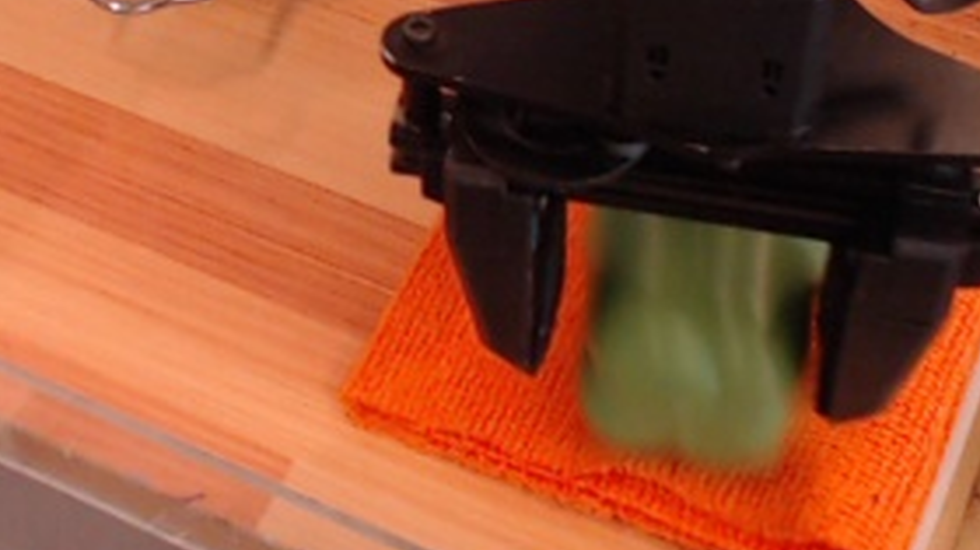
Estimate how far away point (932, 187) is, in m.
0.323
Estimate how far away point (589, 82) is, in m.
0.327
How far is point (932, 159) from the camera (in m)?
0.315
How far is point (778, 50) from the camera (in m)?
0.303
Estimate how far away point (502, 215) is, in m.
0.339
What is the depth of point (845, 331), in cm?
34.7
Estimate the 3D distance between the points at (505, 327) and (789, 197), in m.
0.055
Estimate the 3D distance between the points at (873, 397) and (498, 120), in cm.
7.9
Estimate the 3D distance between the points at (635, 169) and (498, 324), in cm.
4.1
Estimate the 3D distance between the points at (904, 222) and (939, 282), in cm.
1.1
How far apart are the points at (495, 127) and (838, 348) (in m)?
0.074
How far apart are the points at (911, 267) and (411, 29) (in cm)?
8.4
